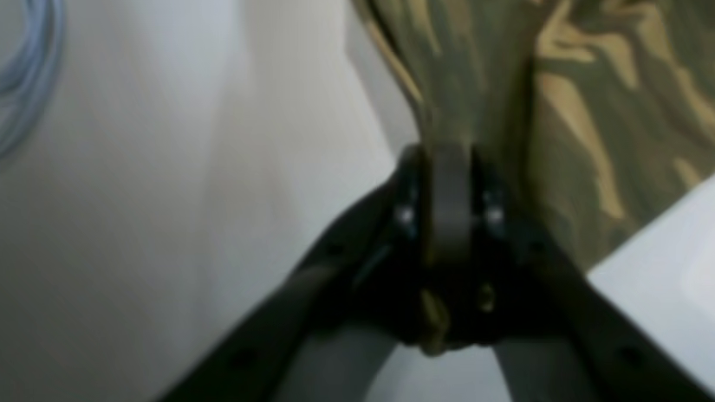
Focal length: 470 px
<question>Can you measure point 9,330 to point 237,160?
A: 1904 millimeters B: 471 millimeters C: 235 millimeters D: 947 millimeters</question>
<answer>C</answer>
<question>Let me check the distance from point 292,113 to point 420,383.
A: 289 millimeters B: 574 millimeters C: 145 millimeters D: 73 millimeters</question>
<answer>C</answer>
<question>Along the viewing direction, how far away is point 229,141?
A: 90 millimeters B: 271 millimeters C: 52 millimeters D: 156 millimeters</question>
<answer>B</answer>
<question>Give me the depth of point 148,100.
A: 309 millimeters B: 500 millimeters</question>
<answer>A</answer>
<question>Does point 420,383 or point 9,330 sit farther from the camera?
A: point 9,330 B: point 420,383</question>
<answer>A</answer>
<question>So how far is point 148,100 from point 113,368?
A: 94 millimeters B: 162 millimeters C: 282 millimeters D: 489 millimeters</question>
<answer>B</answer>
<question>Depth check: is point 237,160 in front of point 113,368 from the camera's point of view?
A: No B: Yes</question>
<answer>B</answer>
<question>I want to know how far point 292,113 is from the camera.
A: 80 millimeters B: 249 millimeters C: 141 millimeters</question>
<answer>B</answer>
